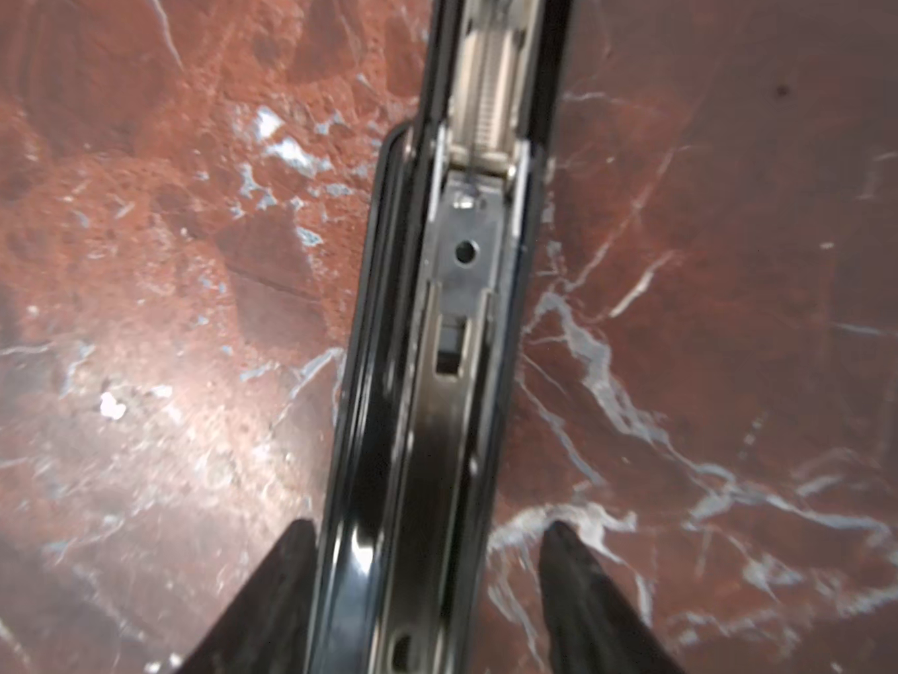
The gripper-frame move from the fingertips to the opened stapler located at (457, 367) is one centimetre to the right, four centimetres up and zero centimetres forward.
